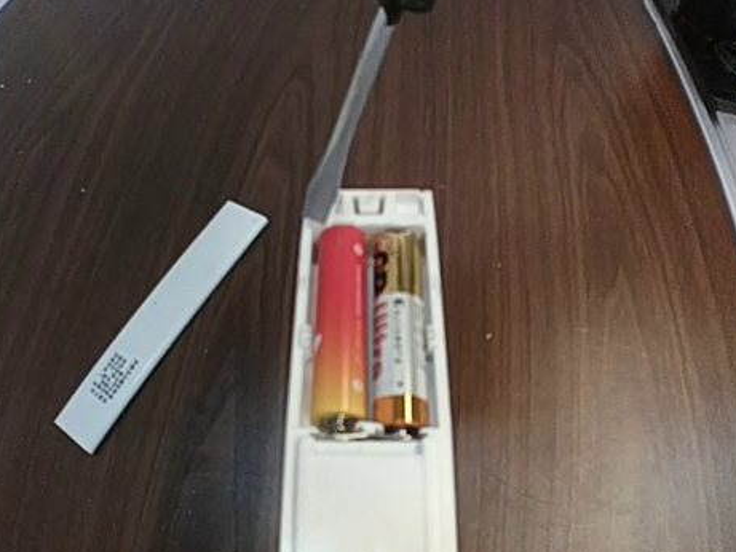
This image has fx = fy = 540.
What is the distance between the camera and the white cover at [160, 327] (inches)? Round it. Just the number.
10
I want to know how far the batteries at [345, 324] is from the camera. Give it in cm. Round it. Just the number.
10
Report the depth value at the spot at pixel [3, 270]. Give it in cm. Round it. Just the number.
29
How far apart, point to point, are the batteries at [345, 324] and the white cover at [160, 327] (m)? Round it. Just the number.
0.18
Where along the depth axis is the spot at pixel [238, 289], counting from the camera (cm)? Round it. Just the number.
26
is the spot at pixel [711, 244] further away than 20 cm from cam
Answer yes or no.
Yes.
